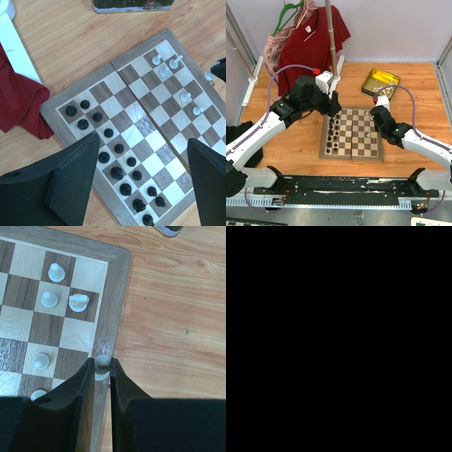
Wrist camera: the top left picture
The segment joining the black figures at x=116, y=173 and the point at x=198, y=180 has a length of 0.201 meters.
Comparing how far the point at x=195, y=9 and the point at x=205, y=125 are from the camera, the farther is the point at x=195, y=9.
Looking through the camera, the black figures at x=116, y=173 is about 0.301 meters away.
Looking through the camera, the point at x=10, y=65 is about 0.361 meters away.
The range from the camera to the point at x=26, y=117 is 0.336 meters.
